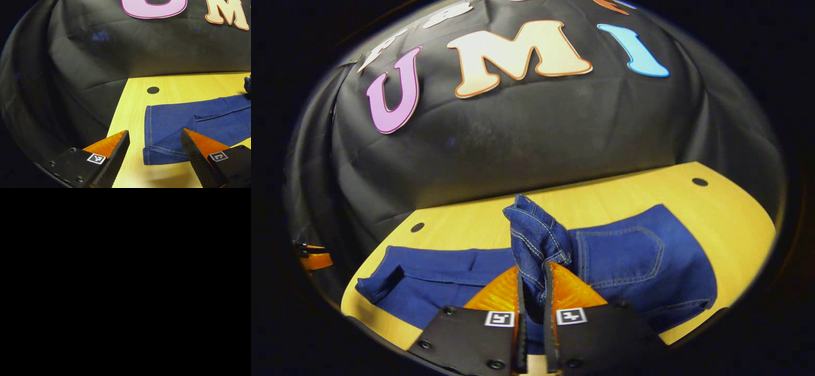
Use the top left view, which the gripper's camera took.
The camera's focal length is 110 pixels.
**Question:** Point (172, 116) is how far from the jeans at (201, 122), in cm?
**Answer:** 9.6 centimeters.

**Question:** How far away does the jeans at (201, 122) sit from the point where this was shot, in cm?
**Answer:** 25.2 centimeters.

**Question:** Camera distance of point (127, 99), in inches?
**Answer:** 17.7 inches.

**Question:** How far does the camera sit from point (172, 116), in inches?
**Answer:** 12.2 inches.

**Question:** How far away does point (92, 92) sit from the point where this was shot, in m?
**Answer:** 0.637 meters.

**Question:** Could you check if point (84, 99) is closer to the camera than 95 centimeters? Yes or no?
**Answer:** Yes.

